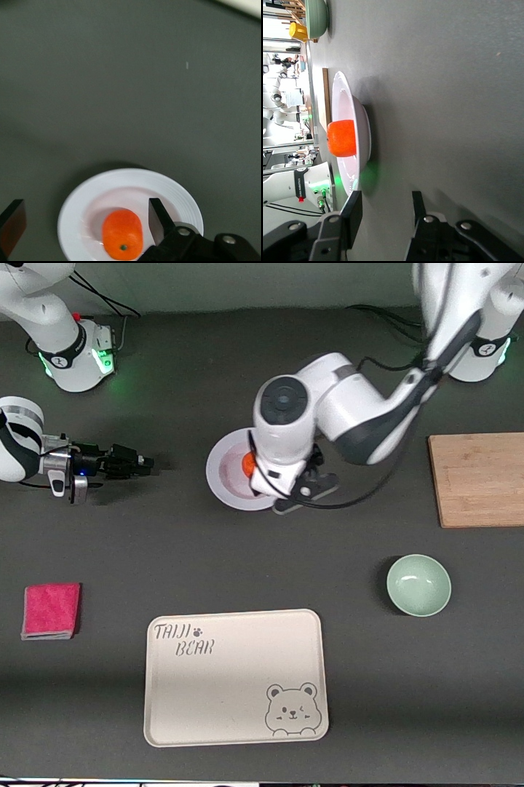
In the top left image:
- distance, fingertips to the plate at pixel <81, 205> (mm): 153
- distance, fingertips to the orange at pixel <122, 234> (mm): 147
